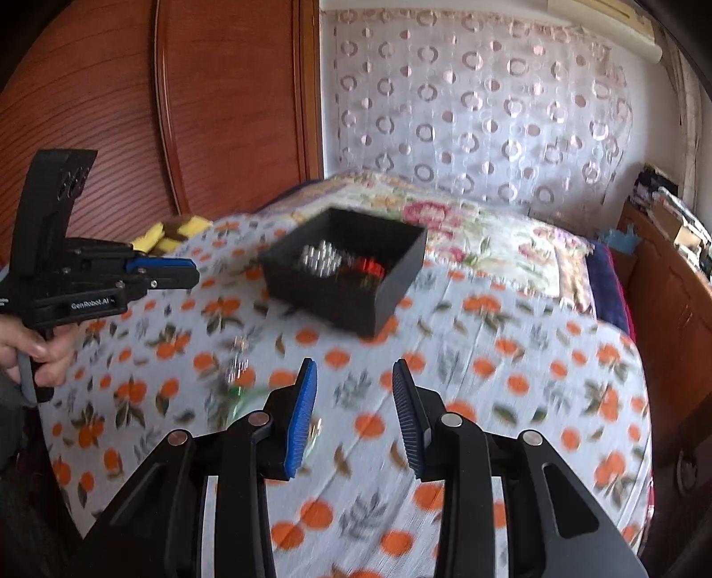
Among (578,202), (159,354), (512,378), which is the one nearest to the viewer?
(512,378)

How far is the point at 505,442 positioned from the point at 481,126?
206.7cm

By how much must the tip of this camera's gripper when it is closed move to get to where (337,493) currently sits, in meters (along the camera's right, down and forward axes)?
(-0.012, 0.087, 0.013)

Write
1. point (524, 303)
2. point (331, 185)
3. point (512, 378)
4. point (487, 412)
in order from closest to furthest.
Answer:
point (487, 412), point (512, 378), point (524, 303), point (331, 185)

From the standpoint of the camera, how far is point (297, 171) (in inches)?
50.42

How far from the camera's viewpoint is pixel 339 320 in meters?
0.243

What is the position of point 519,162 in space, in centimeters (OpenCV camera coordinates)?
(115.9, -96.3, 149.7)

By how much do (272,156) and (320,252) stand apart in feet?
3.464

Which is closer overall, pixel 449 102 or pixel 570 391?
pixel 570 391

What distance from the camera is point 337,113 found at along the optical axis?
1.904 metres

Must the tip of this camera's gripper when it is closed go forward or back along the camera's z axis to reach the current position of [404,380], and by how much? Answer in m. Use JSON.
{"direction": "back", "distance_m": 0.025}

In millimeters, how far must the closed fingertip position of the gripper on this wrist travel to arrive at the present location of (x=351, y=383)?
83

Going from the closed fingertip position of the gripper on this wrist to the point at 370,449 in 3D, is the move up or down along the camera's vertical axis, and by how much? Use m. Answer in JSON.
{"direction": "down", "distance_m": 0.065}

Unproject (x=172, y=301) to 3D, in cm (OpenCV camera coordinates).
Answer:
(-22.5, 0.2, 28.6)

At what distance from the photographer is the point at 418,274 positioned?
12.17 inches

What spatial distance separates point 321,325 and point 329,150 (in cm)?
233.7

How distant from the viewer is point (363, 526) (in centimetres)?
12.5

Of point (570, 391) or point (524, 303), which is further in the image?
point (524, 303)

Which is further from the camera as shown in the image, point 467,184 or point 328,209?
point 467,184

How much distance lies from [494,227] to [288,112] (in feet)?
3.520

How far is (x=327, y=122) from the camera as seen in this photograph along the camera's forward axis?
1.991 meters

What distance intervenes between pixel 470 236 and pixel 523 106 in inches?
51.14

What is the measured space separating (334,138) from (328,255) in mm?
2216

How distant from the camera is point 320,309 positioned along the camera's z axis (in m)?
0.249

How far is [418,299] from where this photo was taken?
10.98 inches

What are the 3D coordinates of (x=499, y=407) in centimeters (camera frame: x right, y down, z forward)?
(11.3, 8.4, 18.1)

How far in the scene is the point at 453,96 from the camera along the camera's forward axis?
143.6 centimetres
